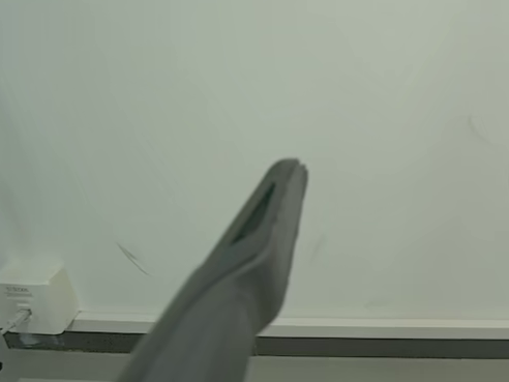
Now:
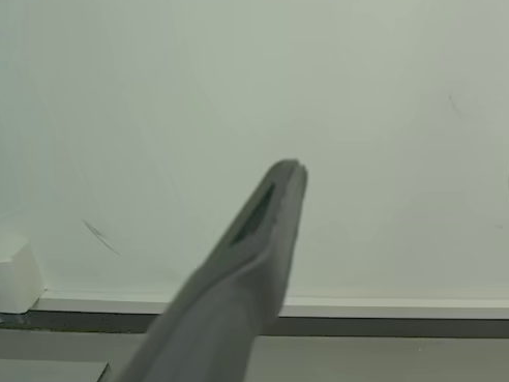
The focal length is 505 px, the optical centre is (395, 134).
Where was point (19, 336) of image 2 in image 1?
[54, 357]
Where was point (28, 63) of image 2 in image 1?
[68, 95]
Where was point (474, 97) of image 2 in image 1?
[492, 121]
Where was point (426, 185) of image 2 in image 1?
[447, 207]
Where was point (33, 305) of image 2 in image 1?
[68, 327]
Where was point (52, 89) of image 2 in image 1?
[90, 119]
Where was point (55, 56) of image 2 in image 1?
[94, 88]
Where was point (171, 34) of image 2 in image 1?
[202, 66]
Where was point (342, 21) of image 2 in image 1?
[364, 50]
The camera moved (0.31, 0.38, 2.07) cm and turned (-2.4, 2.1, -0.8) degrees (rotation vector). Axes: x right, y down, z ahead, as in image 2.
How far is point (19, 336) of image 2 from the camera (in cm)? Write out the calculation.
Match in image 1: (54, 357)
Lens distortion: too large to triangulate
Depth: about 67.5 cm
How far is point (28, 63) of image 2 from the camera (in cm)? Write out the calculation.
Match in image 1: (68, 95)
Lens distortion: too large to triangulate
Depth: about 56.0 cm
